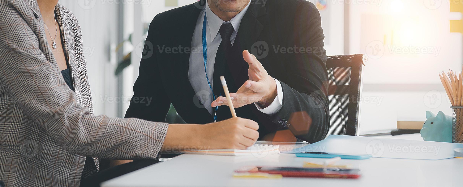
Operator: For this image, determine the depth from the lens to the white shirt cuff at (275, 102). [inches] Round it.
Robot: Around 38 in
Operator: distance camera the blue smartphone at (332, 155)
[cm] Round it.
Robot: Around 81 cm
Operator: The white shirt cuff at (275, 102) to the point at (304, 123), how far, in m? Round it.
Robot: Around 0.13 m
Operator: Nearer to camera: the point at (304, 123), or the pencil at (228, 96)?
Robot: The pencil at (228, 96)
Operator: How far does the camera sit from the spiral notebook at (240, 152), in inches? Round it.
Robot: Around 33 in
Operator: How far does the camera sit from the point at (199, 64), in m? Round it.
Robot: Around 1.38 m
